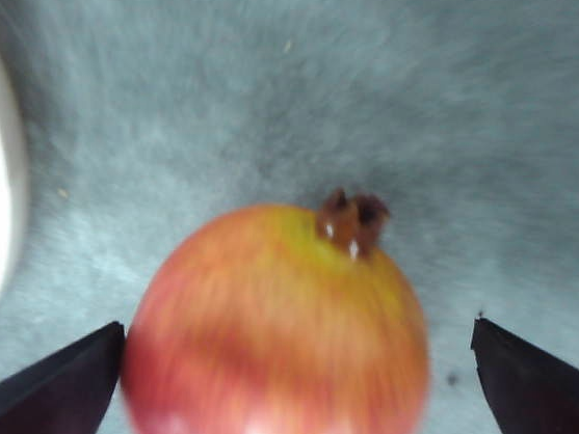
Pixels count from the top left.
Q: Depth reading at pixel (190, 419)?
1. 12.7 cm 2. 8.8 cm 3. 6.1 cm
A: 2. 8.8 cm
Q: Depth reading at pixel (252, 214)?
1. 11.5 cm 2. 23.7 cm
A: 1. 11.5 cm
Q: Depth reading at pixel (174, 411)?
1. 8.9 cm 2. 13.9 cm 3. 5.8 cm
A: 1. 8.9 cm
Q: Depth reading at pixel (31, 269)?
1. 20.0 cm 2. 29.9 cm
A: 1. 20.0 cm
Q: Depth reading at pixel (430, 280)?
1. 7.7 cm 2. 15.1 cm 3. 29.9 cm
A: 2. 15.1 cm
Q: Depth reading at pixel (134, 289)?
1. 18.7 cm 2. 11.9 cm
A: 1. 18.7 cm
